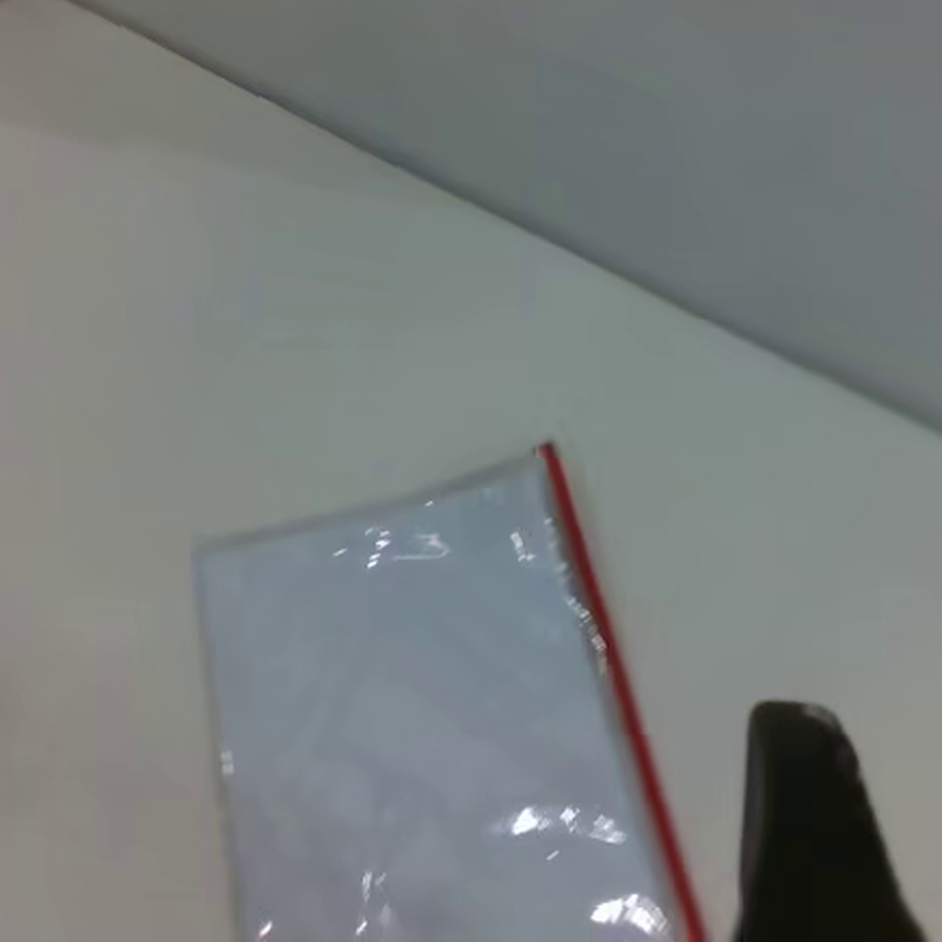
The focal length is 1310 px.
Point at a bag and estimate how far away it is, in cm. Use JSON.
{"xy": [418, 724], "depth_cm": 74.5}
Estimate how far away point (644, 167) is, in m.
0.820
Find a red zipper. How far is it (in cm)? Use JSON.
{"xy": [616, 668], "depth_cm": 76.2}
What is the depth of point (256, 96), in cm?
102.1
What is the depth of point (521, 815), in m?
0.717
